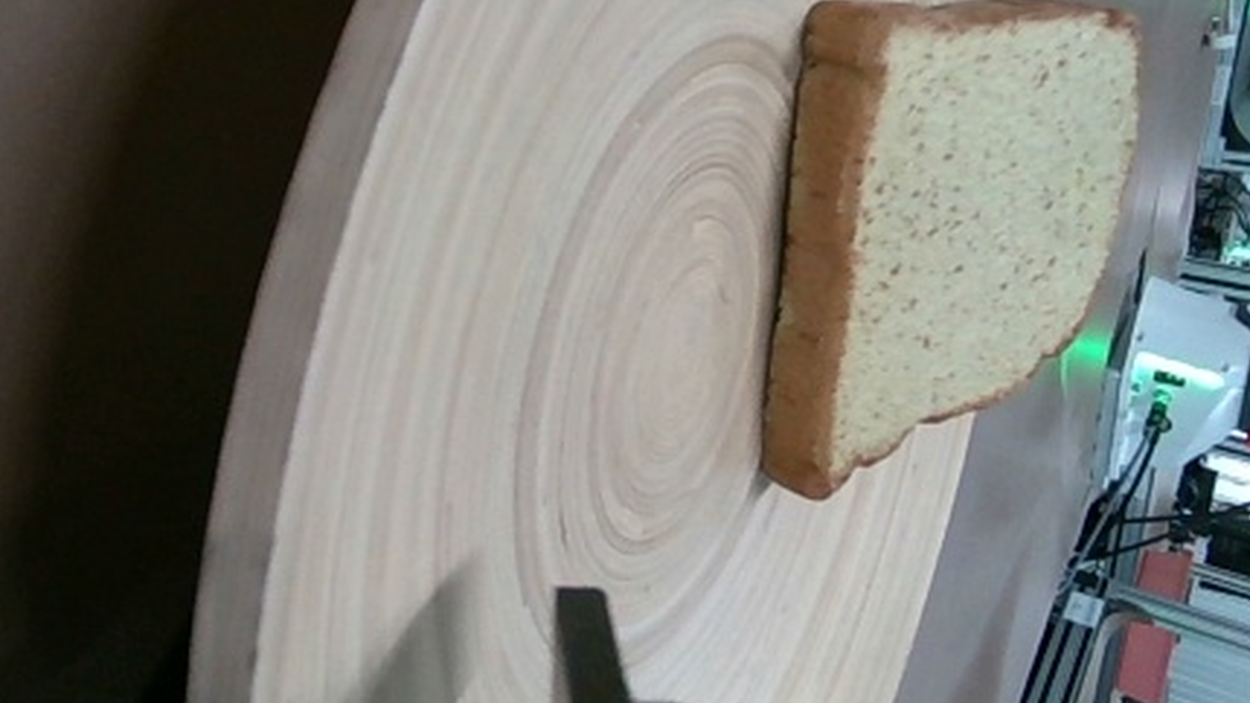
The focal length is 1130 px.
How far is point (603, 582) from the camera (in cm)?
21.6
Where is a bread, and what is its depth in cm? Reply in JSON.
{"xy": [963, 135], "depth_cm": 26.3}
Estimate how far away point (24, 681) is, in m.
0.126
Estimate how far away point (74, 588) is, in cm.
13.0
